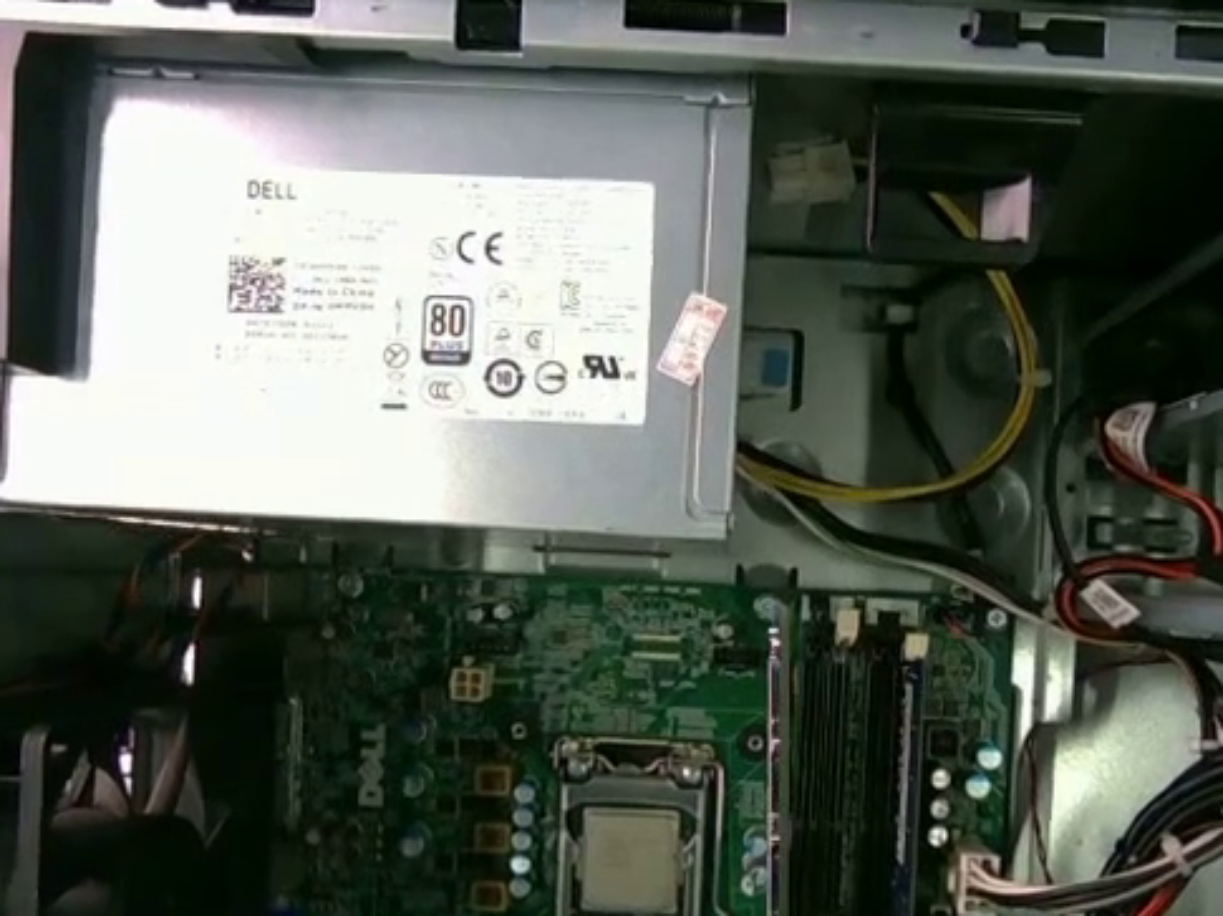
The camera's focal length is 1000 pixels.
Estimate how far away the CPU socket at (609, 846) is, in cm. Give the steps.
True size ≈ 4.5 cm
Endpoints: (558, 846), (702, 846)
Size in pixels = 702 − 558 = 144 px
Depth = focal length × true size ÷ size in pixels = 1000 × 4.5 ÷ 144 = 31.2 cm
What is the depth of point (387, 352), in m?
0.174
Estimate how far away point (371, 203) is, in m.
0.173
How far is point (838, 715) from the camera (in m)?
0.311
